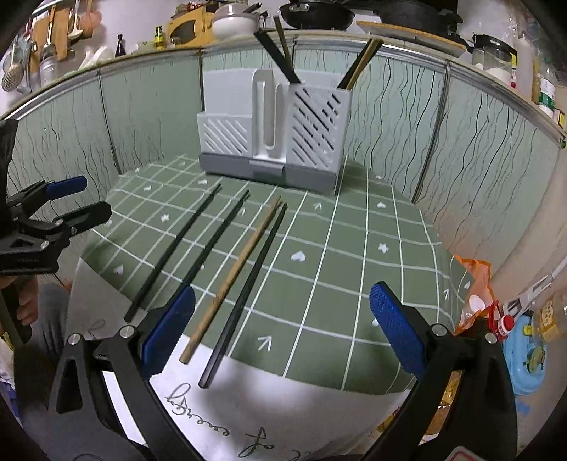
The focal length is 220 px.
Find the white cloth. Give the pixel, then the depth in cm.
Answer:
(248, 408), 12.0 cm

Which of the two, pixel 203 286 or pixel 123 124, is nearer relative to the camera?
pixel 203 286

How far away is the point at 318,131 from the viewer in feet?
0.894

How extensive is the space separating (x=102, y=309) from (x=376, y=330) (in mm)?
282

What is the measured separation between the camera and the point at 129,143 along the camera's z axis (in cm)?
61.7

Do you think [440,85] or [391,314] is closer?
[391,314]

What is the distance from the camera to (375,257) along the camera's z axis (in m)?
0.238

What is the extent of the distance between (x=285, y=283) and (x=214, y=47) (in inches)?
35.82

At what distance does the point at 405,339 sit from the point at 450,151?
57.9 centimetres

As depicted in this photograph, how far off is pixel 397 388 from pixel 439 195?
56.1cm

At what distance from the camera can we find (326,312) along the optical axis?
0.614ft

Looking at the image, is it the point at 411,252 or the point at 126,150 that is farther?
the point at 126,150

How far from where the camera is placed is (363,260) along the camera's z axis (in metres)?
0.235

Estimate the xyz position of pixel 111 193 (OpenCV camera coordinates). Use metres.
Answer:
(-0.330, -0.065, 0.326)

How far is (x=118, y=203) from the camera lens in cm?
30.1

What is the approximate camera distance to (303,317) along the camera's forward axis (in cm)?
18.4

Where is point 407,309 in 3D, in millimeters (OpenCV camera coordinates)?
(57, 37, 82)

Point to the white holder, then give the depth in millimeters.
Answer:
(273, 124), 290 millimeters

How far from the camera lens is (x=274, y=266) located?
0.737 ft

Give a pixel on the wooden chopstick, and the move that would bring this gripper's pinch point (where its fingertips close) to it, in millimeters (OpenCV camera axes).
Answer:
(234,275), offset (-48, 12, 81)
